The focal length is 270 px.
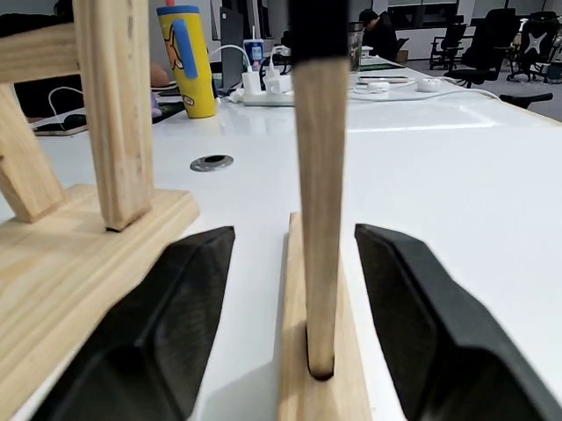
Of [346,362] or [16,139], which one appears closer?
[346,362]

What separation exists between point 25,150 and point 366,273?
0.27 m

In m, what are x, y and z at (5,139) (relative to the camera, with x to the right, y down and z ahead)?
(-0.210, -0.063, 0.197)

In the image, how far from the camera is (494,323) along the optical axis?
0.05 m

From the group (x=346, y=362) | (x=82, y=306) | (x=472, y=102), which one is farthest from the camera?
(x=472, y=102)

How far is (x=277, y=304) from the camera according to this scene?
0.522 feet

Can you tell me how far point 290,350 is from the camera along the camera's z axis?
0.12 m

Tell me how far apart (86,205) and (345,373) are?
0.25 meters

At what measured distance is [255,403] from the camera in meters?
0.12

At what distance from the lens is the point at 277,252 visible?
20.0 cm

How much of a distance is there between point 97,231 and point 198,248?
17.0cm

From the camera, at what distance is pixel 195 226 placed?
238mm

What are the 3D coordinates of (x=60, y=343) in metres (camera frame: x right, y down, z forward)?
(-0.116, 0.062, 0.136)

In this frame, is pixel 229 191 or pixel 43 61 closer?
pixel 43 61

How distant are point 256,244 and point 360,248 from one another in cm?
12.5

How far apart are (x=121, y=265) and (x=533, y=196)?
0.35 metres

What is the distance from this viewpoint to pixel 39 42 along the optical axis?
15.6 centimetres

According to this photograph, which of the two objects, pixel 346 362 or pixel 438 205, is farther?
pixel 438 205

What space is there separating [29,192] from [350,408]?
0.27 meters

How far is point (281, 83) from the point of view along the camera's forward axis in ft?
2.21

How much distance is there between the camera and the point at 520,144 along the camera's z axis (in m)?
0.35

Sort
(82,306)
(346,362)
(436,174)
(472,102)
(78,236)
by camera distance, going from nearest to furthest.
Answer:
1. (346,362)
2. (82,306)
3. (78,236)
4. (436,174)
5. (472,102)

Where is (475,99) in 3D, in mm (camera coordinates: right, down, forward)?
(439, -285, 613)
